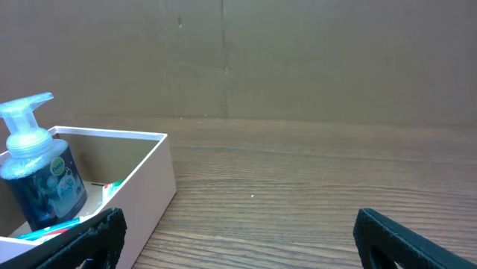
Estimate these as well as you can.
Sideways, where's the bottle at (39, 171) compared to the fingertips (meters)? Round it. For the bottle at (39, 171): 0.23 m to the left.
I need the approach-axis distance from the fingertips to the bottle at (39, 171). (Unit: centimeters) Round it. About 16 cm along the axis.
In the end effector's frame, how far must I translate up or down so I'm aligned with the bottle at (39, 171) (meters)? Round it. The gripper's vertical error to the bottle at (39, 171), expressed in its own frame, is 0.09 m down.
